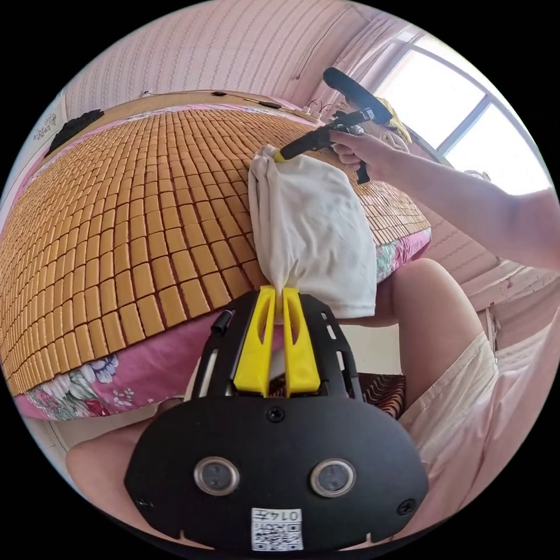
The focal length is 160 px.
Input: I'd like to know the distance between the spot at (419, 216) and the spot at (384, 189). I need it in centimetres.
Output: 33
Input: does the spot at (190, 316) sit further than 12 cm away from the lens
Output: Yes
Input: Estimate the distance between the camera and the spot at (203, 184). I need it in centimetres.
Output: 23
Input: Which lies at a shorter distance from the camera: the spot at (214, 170) or the spot at (419, 216)?
Output: spot at (214, 170)
Input: 10 cm: is the spot at (146, 221) farther than that from the camera?
Output: Yes
Input: what's the real distance the spot at (190, 316) to the spot at (203, 184)
I need it in centimetres.
Output: 22
